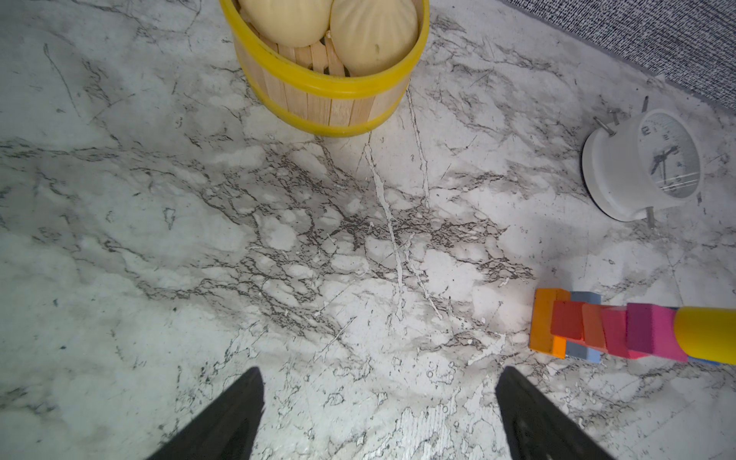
(1) If I wanted my jaws lined up with the white alarm clock, how far would I slide sideways?
Solution: right by 27.2 centimeters
(2) how should the end effector move to reach the yellow steamer basket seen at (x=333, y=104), relative to itself
Solution: left by 3.2 centimeters / up by 8.4 centimeters / forward by 16.1 centimeters
(3) how far forward must the claw go to be level with the white alarm clock
Solution: 19.7 centimeters
(4) Tell me the up/down offset of the white alarm clock relative to the end effector's line of sight in the wrist image.
Solution: up by 2.6 centimeters
